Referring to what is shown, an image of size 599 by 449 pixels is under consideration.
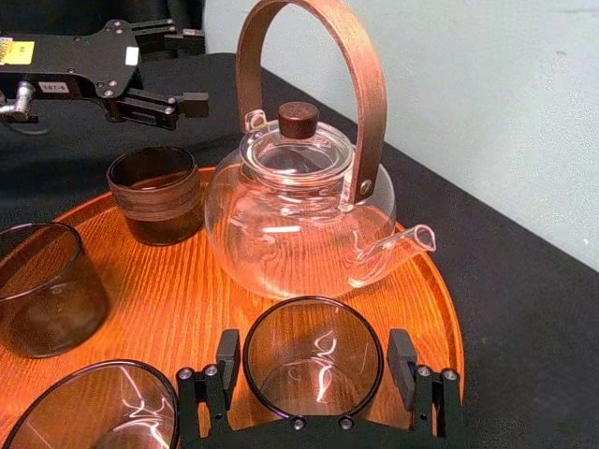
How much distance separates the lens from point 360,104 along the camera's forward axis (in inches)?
7.22

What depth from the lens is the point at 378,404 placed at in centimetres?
20.4

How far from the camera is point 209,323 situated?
0.838 ft

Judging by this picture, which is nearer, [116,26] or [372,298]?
[372,298]

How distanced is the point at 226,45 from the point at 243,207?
2.383 feet

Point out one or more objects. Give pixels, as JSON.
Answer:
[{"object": "smoky brown glass", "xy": [314, 379]}]

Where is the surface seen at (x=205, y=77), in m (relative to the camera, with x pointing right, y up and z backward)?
(-0.171, 0.273, -0.653)

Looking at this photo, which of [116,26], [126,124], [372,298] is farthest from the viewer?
[126,124]

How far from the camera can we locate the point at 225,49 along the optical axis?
2.772 feet

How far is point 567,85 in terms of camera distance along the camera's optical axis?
11.06 inches

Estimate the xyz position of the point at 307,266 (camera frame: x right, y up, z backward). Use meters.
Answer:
(0.004, -0.023, -0.240)

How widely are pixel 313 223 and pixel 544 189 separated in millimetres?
230

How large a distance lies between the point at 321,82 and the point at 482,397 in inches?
18.92

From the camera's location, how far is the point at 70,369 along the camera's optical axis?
0.227 metres

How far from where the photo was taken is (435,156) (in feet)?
1.373

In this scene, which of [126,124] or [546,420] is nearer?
[546,420]

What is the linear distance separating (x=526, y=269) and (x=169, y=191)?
0.295 m

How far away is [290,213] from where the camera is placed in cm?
23.3
